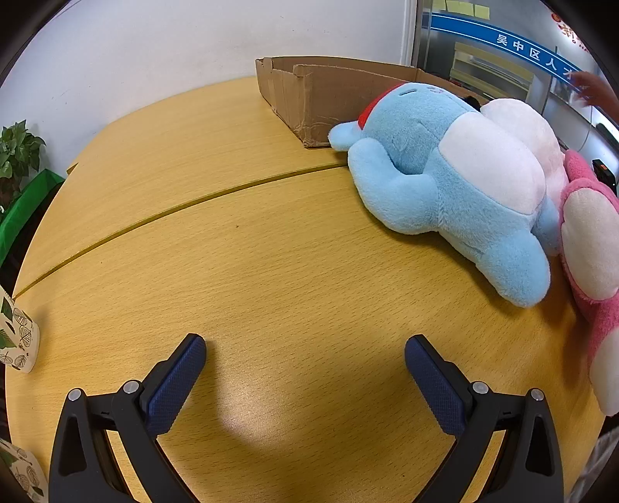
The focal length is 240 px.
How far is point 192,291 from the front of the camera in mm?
151

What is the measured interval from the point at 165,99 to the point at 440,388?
104.1 centimetres

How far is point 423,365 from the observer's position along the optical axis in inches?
3.59

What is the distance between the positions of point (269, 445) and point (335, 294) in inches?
4.03

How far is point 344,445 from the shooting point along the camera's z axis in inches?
3.84

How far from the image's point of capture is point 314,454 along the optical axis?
0.10 metres

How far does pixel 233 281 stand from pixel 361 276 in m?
0.09

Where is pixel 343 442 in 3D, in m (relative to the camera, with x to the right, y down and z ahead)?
(0.020, 0.096, 0.098)

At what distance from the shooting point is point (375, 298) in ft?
0.50

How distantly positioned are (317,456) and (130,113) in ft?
3.58

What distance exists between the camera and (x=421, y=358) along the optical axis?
0.09 m

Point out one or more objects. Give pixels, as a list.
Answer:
- open brown cardboard box (321,101)
- leaf-print paper cup (17,337)
- white belly (487,160)

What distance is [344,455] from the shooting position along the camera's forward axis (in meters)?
0.09

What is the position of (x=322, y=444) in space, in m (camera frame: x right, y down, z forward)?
(0.009, 0.096, 0.098)

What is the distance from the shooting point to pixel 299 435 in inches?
4.00
